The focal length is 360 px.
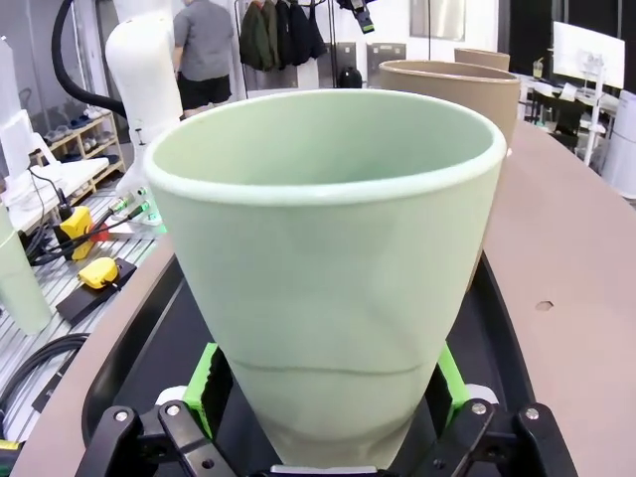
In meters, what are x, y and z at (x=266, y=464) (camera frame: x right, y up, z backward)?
(-0.027, -0.110, -0.161)

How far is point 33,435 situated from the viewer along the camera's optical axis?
0.526ft

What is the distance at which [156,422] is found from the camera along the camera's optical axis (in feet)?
0.30

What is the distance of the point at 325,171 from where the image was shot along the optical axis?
0.378ft

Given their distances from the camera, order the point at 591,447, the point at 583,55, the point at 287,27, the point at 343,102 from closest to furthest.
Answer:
the point at 343,102, the point at 591,447, the point at 583,55, the point at 287,27

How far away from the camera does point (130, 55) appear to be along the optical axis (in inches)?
17.56

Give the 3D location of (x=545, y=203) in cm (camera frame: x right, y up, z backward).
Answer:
(27.1, 5.6, -37.1)

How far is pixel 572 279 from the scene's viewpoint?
0.26m

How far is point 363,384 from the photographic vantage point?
0.08 meters

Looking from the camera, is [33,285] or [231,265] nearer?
[231,265]

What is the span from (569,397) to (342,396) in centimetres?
18.2

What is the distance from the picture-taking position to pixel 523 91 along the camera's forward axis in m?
2.26

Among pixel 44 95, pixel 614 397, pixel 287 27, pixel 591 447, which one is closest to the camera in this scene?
pixel 591 447

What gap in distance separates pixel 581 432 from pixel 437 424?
0.431 feet

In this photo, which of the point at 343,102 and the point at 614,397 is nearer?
the point at 343,102

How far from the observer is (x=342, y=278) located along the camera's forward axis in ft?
0.20

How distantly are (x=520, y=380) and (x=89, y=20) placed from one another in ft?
18.08

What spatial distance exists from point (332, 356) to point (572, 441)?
0.597 feet

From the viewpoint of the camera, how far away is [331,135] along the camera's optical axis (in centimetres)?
10.9

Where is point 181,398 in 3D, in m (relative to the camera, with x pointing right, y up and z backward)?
(-0.043, -0.047, -0.101)

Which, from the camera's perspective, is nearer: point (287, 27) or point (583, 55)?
point (583, 55)

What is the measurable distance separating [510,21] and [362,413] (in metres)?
4.55

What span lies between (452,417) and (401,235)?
71 mm
